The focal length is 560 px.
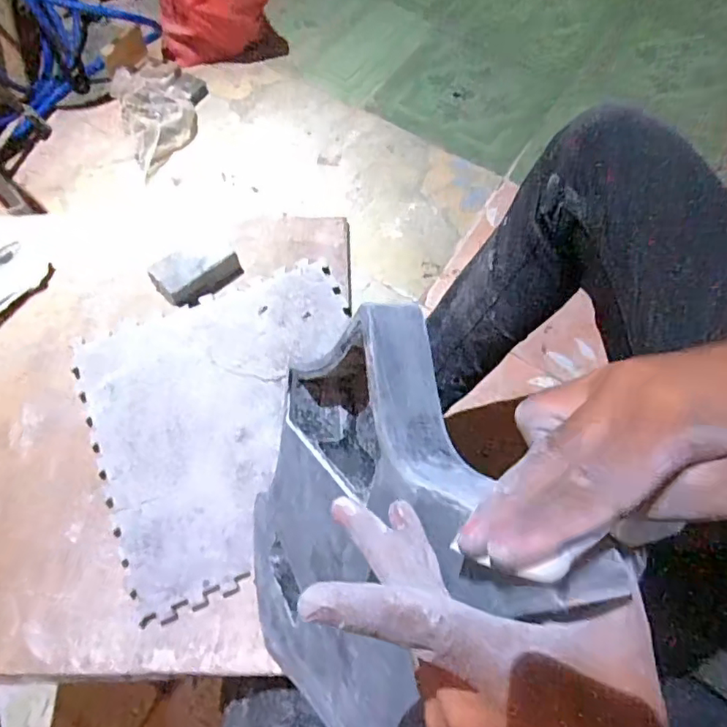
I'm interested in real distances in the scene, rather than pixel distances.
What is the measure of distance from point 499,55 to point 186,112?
80.0 cm

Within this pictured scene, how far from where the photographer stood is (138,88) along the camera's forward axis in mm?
1246

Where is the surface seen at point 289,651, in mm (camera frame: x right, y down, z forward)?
(-56, 219, 432)

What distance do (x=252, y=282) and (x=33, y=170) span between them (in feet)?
2.905

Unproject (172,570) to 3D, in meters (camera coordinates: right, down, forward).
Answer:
(-0.177, 0.192, 0.523)

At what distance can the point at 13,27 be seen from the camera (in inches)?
47.18

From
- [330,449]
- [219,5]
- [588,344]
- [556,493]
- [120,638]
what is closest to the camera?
[556,493]

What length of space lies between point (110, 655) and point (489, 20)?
1.616 metres

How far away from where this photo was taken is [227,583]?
0.521 metres

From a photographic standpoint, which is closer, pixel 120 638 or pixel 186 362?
pixel 120 638

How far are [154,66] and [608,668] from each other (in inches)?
57.46

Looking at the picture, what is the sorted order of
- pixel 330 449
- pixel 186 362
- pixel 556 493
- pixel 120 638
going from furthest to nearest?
pixel 186 362 > pixel 120 638 > pixel 330 449 > pixel 556 493

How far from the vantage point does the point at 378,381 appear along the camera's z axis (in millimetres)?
332

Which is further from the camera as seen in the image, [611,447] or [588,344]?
[588,344]

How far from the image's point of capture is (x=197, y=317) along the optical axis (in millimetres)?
630

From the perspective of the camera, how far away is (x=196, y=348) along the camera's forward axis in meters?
0.613

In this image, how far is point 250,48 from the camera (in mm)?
1330

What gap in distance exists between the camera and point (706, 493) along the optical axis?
220 millimetres

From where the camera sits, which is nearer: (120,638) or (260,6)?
(120,638)

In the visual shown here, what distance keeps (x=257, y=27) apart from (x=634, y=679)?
4.739 feet

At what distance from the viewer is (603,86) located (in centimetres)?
136.8

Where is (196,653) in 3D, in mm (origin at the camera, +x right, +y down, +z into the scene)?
(-149, 259, 503)

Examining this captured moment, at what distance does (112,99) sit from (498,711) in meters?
1.438
